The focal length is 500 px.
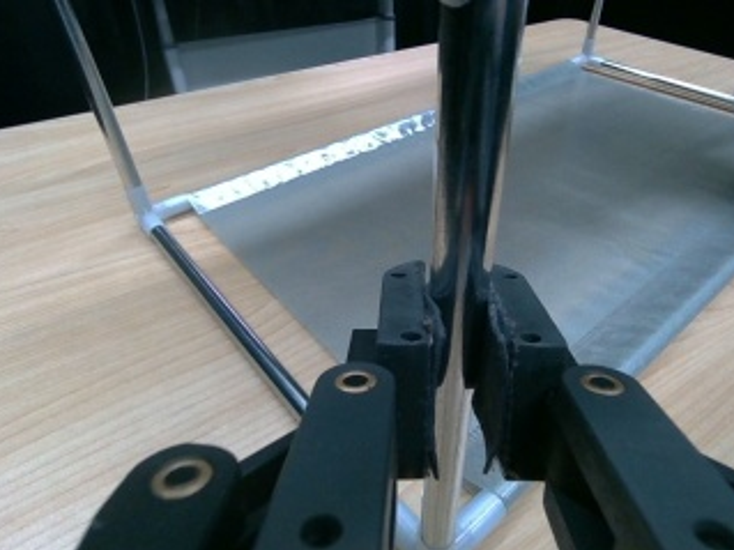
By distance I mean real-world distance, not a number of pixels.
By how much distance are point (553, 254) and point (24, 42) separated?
1.661m

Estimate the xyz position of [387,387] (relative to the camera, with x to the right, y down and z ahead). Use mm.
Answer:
(3, 16, 71)

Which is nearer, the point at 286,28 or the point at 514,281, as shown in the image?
the point at 514,281

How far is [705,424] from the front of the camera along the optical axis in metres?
0.195

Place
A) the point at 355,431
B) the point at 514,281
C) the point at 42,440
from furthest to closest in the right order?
1. the point at 42,440
2. the point at 514,281
3. the point at 355,431

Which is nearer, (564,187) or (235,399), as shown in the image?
(235,399)

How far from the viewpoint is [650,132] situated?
0.409 meters

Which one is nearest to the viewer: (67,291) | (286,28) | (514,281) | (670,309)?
(514,281)

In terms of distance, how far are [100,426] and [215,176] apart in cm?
20.8

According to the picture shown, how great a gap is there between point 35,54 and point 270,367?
162.8 centimetres

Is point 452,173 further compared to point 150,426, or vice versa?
point 150,426

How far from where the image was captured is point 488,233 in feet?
0.270

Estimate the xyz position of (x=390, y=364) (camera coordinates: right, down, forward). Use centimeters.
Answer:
(0.4, 1.4, 7.9)

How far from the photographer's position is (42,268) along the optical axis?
0.961ft

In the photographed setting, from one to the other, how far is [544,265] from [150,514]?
257mm

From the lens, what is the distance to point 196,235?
31.2 centimetres

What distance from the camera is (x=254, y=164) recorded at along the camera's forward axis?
1.256 ft

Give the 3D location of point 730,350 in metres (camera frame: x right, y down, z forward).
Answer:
(0.172, 0.036, 0.223)

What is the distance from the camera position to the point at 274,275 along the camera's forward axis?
0.280 metres

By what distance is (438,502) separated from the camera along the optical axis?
118mm

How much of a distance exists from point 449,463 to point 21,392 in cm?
20.5

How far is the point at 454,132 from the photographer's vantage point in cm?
7.3

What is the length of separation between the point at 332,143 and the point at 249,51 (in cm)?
142.8
